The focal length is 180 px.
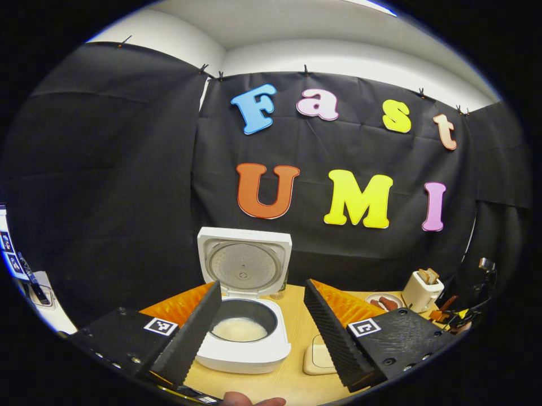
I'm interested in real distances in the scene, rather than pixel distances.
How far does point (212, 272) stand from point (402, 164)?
98.2 cm

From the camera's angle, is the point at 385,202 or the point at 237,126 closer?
the point at 385,202

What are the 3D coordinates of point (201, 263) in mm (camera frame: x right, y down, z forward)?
(-177, 176, 412)

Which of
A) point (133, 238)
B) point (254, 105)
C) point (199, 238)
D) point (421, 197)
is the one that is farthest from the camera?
point (254, 105)

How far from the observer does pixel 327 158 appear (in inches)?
32.19

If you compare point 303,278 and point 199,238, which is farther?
point 303,278

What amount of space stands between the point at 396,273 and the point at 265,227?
78.5cm

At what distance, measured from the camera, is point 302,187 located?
0.848 metres

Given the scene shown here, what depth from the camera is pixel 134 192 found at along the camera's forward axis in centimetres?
61.2

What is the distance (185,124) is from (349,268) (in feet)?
3.923

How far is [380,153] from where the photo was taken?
750 millimetres

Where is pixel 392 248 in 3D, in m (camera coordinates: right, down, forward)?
(0.621, 0.261, 0.744)

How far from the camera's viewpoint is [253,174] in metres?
0.890

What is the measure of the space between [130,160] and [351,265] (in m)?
1.163

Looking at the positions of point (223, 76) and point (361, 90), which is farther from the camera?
point (223, 76)

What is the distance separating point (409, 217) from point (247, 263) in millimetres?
819

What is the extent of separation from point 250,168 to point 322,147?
1.240 feet

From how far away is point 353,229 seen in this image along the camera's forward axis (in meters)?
0.797

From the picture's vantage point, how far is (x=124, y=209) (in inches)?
22.59

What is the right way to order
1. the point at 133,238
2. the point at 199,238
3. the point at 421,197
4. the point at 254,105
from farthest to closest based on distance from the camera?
the point at 254,105 > the point at 421,197 > the point at 133,238 > the point at 199,238

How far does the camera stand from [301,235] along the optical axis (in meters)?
0.844

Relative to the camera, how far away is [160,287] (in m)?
0.710

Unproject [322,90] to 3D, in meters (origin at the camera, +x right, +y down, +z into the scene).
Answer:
(0.279, -0.697, 0.771)
